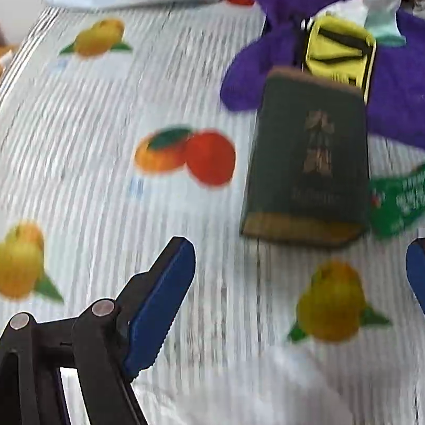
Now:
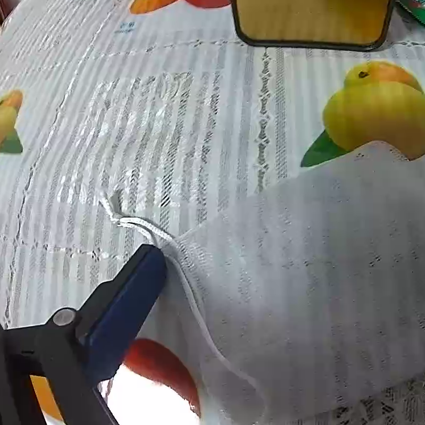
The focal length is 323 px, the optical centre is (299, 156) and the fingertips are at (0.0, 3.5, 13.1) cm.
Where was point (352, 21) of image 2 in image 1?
[323, 226]
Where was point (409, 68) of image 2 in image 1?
[356, 265]
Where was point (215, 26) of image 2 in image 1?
[217, 214]
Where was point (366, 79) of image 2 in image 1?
[326, 278]
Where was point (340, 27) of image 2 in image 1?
[314, 230]
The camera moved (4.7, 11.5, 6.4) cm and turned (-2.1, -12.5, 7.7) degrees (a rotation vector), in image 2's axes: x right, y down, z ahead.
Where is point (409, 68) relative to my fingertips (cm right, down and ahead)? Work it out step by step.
Same point in image 1: (356, 265)
Lens distortion: too large to triangulate
Depth ≈ 16.3 cm
Right of the camera ≈ 5.9 cm
Down from the camera ≈ -4.7 cm
Offset = (right, down, depth) − fingertips = (5.9, -4.7, 16.3) − (0.0, 3.5, 13.1) = (5.9, -8.2, 3.2) cm
Between the fingers? no
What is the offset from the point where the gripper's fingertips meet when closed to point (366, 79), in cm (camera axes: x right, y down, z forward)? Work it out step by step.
Same point in image 1: (326, 278)
Lens distortion: small
Without the rotation = (326, 278) rotated by (2.1, 12.5, -7.7) degrees = (415, 261)
Shift in y = 261 − 79 = 182 px
Pixels from centre = 261 − 156 = 105 px
Depth = (focal length × move down − pixels from centre × move ahead) ÷ shift = (323 × 11.5 − 105 × 6.4) ÷ 182 = (3714.5 − 672) ÷ 182 = 3042.5 ÷ 182 = 16.7 cm
Right of the camera ≈ 3.6 cm
Down from the camera ≈ -4.1 cm
Offset = (right, down, depth) − fingertips = (3.6, -4.1, 16.7) − (0.0, 3.5, 13.1) = (3.6, -7.6, 3.6) cm
Between the fingers? no
